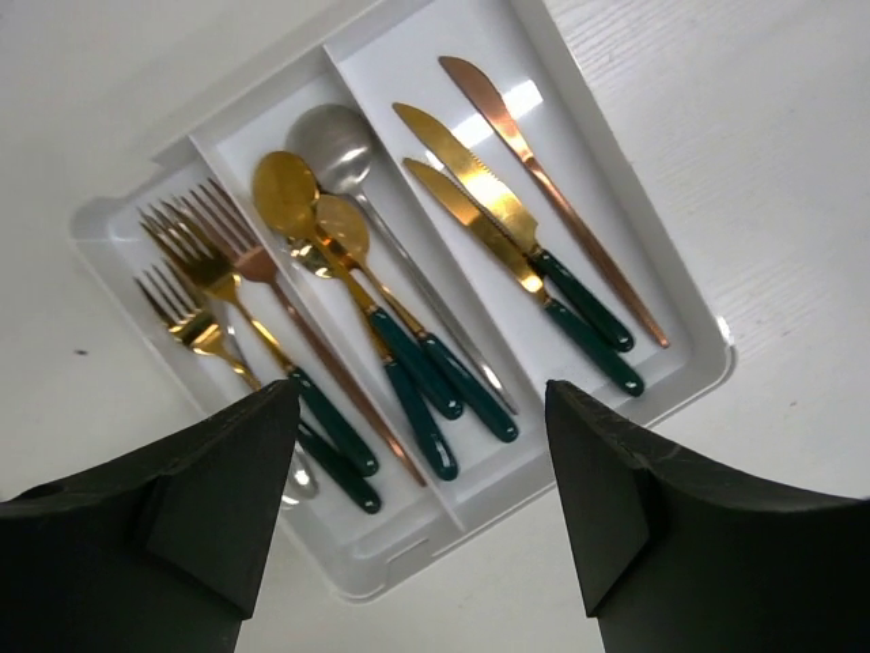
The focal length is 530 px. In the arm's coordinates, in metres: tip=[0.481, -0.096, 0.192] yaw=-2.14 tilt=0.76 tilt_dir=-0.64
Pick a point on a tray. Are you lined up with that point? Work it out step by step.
Tray: pixel (639, 191)
Where the gripper would land if lowered straight down: (411, 324)
Gap right in the picture ≈ 0.122 m
Gap up in the picture ≈ 0.073 m
Picture right, in the arm's axes = (cos(yaw), sin(yaw)) = (cos(-2.14), sin(-2.14)) = (-0.539, -0.842)
Picture up, in the arm's axes = (-sin(yaw), cos(yaw)) = (0.842, -0.539)
Move = gap right * picture right + gap up * picture up = 0.122 * (-0.539, -0.842) + 0.073 * (0.842, -0.539) = (-0.004, -0.142) m
Target = tip + move = (0.481, -0.096) + (-0.004, -0.142) = (0.477, -0.238) m
Distance to move = sqrt((-0.004)^2 + (-0.142)^2) = 0.142 m
Lined up (within 0.02 m)? 0.142 >= 0.02, so no
